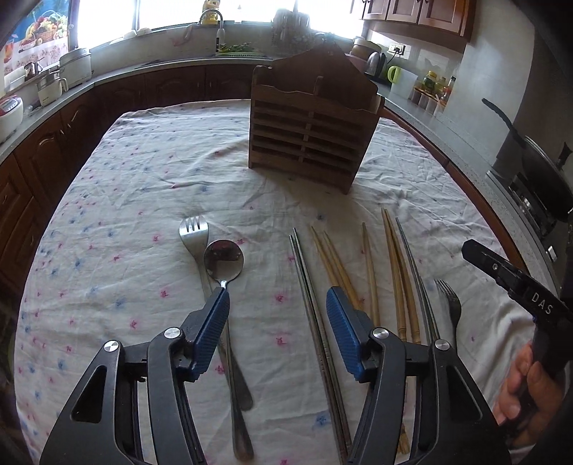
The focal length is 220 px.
Prompt: Estimate, in the real 3D scene, the distance from the tablecloth @ column 143, row 171 to the surface at column 231, row 396. Measure in cm.
Response: 29 cm.

Prompt: Which has the larger distance to the camera, the tablecloth @ column 143, row 171 or the surface at column 231, row 396?
Response: The tablecloth @ column 143, row 171.

Prompt: In this picture, how far from the camera is the surface at column 260, row 394 (cm)?
Response: 13 cm.

Prompt: Along the optical axis, what's the offset from the surface at column 367, row 141 to the surface at column 224, row 73 (cm)?
Response: 71 cm.

Prompt: Let me know the depth of the surface at column 371, row 105. Measure in cm.
Response: 22 cm.

